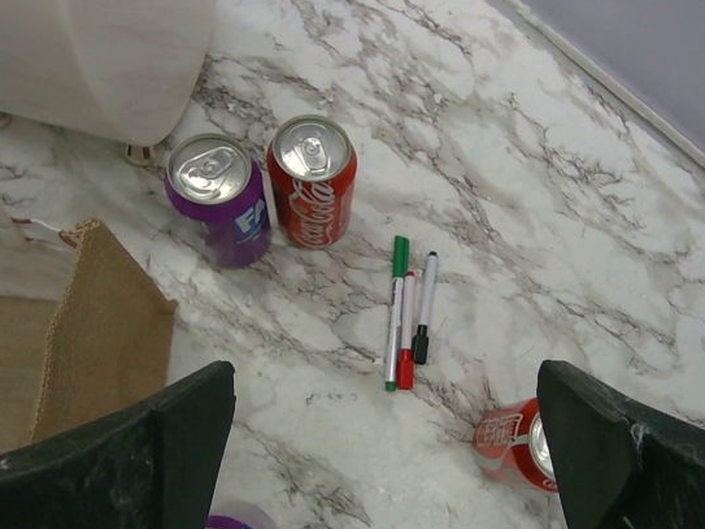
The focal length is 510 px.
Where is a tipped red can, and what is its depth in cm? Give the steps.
Pixel: (519, 441)
Endpoints: (502, 407), (518, 483)
Size in pixels = √((518 − 502)² + (483 − 407)²) = 78 px
Physical size ≈ 5.4 cm
Depth = focal length × physical size ÷ size in pixels = 510 × 5.4 ÷ 78 = 35.3 cm
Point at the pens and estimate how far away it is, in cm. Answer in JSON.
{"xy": [405, 316], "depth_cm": 44.6}
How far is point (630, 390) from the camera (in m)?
0.47
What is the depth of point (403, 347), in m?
0.44
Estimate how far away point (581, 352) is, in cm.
47.6
